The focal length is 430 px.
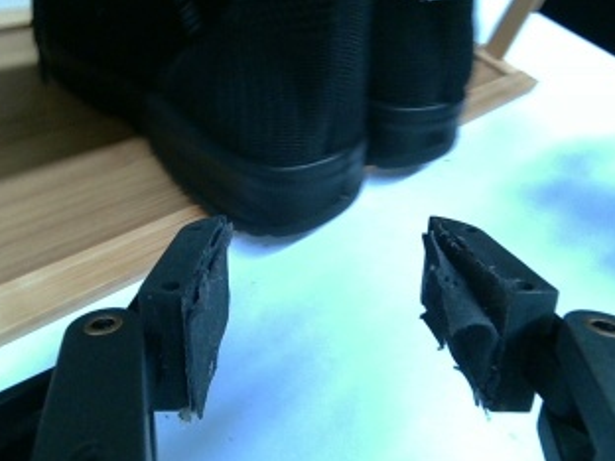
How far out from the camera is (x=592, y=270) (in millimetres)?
250

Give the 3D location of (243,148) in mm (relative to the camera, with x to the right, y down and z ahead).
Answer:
(-27, -35, 180)

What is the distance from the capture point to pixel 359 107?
0.186 metres

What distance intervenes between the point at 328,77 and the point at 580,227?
20.2cm

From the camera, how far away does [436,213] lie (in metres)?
0.253

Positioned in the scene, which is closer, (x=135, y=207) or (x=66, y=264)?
(x=66, y=264)

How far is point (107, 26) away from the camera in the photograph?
0.204 m

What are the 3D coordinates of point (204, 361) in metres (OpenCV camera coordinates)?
(-0.020, 0.026, 0.083)

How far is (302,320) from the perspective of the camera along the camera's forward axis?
0.193 metres

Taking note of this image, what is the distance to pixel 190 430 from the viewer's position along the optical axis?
0.156m

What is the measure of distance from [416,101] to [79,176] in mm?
176

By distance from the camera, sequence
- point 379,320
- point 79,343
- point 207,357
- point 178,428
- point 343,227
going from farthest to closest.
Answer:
point 343,227 > point 379,320 > point 178,428 > point 207,357 > point 79,343

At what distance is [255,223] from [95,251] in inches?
2.78

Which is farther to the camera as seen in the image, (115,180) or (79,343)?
(115,180)

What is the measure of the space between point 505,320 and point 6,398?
0.081m

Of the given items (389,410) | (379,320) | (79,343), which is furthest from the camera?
(379,320)

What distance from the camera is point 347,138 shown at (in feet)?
0.615

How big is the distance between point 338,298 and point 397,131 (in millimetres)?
94

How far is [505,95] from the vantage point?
1.108ft

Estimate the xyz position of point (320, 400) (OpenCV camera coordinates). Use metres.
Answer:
(0.005, 0.068, 0.172)

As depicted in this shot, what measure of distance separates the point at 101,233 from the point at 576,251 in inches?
10.33

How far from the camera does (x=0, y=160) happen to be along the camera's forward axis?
0.674 ft

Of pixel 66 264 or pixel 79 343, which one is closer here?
pixel 79 343
